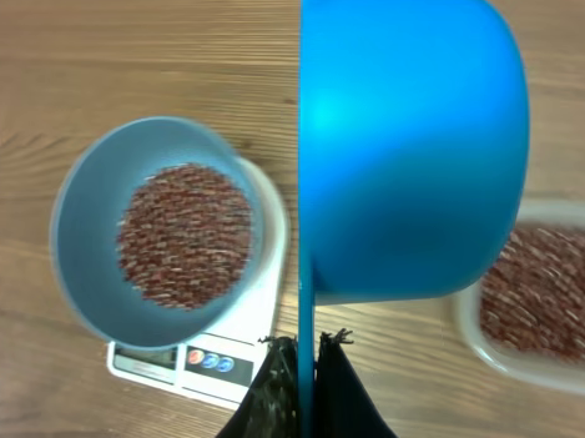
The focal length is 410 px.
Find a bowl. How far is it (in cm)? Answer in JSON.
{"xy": [155, 144], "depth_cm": 32.2}
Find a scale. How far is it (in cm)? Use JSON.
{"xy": [205, 369], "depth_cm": 35.3}
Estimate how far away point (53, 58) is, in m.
0.452
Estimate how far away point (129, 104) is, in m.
0.423
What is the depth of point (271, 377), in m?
0.071
